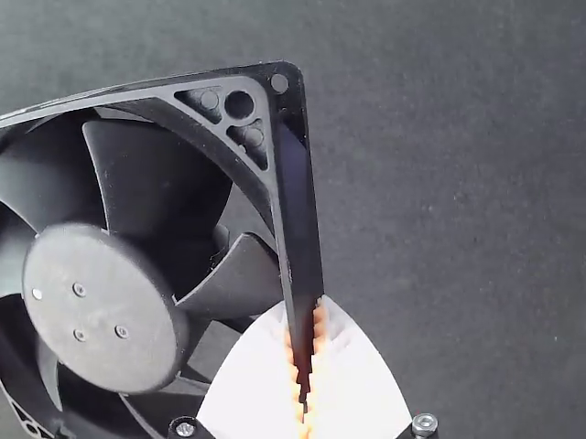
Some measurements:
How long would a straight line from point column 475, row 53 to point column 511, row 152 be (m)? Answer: 0.056 m
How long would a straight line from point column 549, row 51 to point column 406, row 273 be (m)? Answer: 0.150 m
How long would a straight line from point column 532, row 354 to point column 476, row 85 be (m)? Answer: 0.154 m
